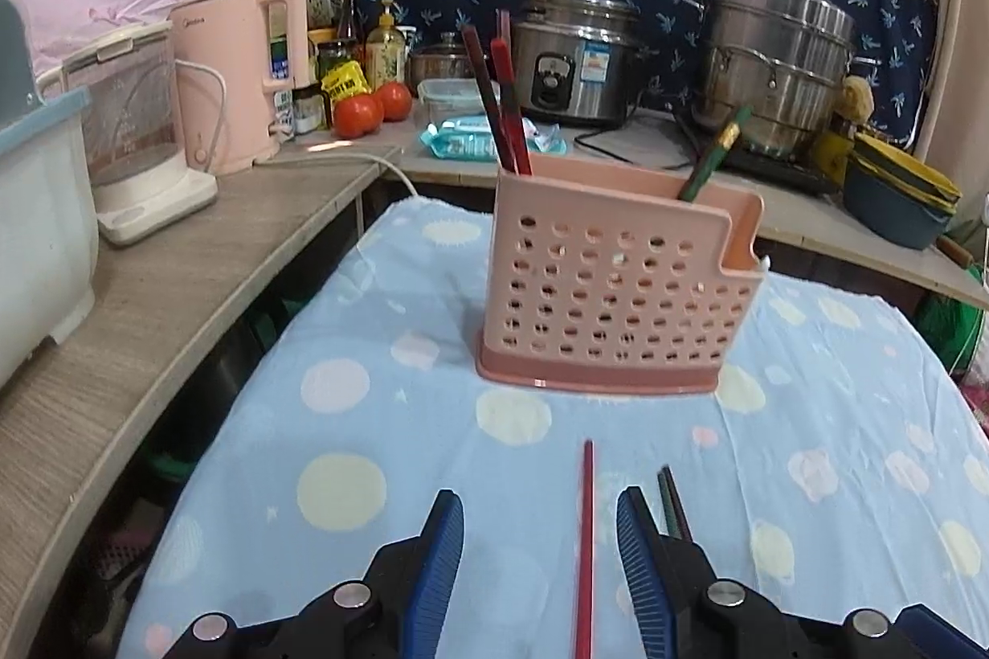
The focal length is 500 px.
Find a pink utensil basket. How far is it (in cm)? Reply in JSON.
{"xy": [619, 286], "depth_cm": 29.5}
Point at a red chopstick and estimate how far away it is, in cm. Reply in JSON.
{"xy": [512, 116], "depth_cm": 22.3}
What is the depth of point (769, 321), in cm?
45.1
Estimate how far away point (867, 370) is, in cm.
42.3
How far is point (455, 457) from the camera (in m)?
0.29
